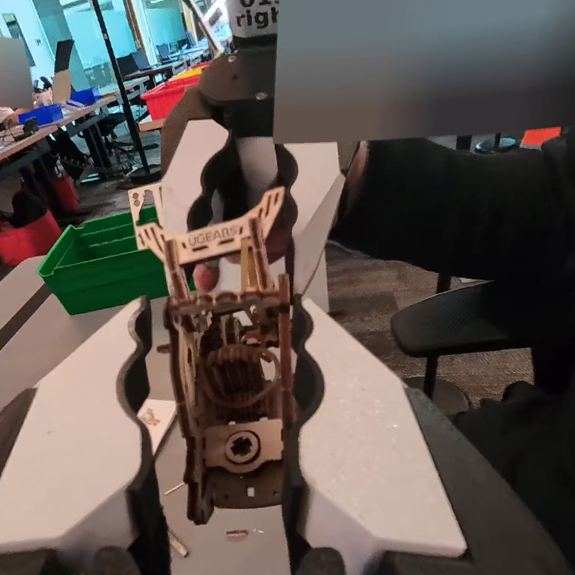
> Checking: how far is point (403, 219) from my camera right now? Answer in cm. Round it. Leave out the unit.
34
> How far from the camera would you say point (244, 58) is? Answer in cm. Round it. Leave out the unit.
24
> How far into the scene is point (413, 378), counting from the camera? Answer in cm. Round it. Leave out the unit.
137
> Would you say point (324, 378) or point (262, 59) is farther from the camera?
point (262, 59)
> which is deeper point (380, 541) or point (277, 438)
point (277, 438)
